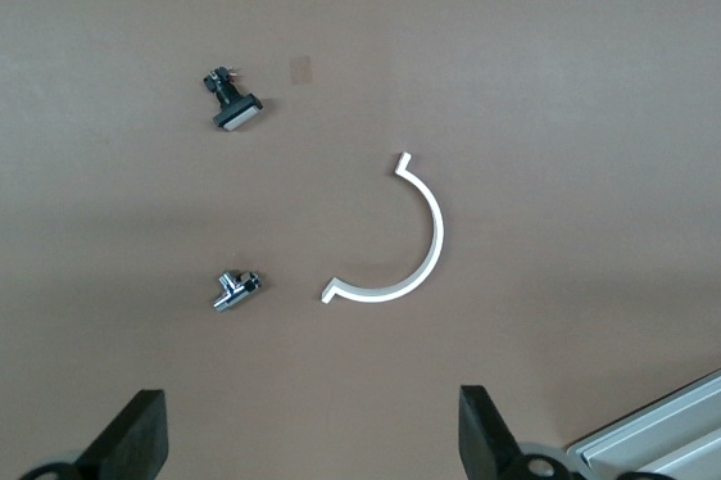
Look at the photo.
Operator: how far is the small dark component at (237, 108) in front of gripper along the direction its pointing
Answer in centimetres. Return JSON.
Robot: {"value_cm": 38.2}
